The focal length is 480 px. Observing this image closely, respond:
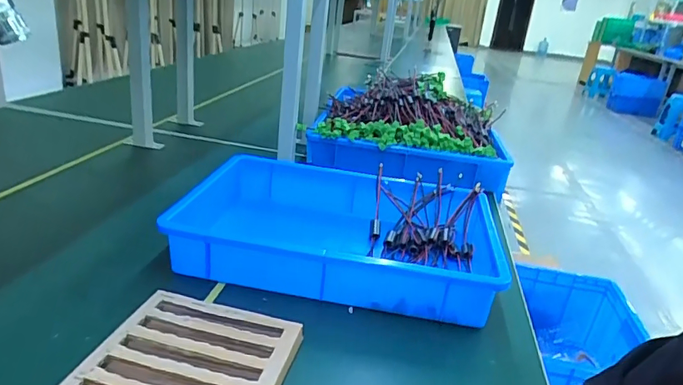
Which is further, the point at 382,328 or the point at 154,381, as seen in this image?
the point at 382,328

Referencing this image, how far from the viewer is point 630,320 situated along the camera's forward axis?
110.6 cm

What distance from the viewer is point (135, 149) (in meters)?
0.931

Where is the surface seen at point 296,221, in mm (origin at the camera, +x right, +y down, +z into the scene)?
(-74, 47, 782)

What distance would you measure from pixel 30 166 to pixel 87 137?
140 mm

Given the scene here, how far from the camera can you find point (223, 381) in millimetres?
439

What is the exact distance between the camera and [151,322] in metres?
0.492

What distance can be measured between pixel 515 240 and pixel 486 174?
1.391 m

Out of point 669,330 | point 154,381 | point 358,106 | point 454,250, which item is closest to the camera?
point 154,381

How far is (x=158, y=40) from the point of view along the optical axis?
2.068 m

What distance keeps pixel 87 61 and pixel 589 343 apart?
2.226 meters

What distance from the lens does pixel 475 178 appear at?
3.100 ft

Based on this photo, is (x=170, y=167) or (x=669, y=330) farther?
(x=669, y=330)

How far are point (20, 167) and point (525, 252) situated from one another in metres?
1.975

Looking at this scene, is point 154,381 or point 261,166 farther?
point 261,166

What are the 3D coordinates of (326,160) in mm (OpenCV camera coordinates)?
(-30, -62, 932)

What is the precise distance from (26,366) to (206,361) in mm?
172

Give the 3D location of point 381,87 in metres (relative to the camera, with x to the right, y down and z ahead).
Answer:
(0.094, -0.243, 1.117)

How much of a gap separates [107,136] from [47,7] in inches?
54.11

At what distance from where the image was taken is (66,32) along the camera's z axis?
81.17 inches

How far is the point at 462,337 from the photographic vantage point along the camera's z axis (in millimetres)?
565

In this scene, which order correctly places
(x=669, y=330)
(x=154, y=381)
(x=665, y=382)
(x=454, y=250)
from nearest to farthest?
(x=665, y=382), (x=154, y=381), (x=454, y=250), (x=669, y=330)

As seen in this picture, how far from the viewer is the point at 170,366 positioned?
44.6 cm
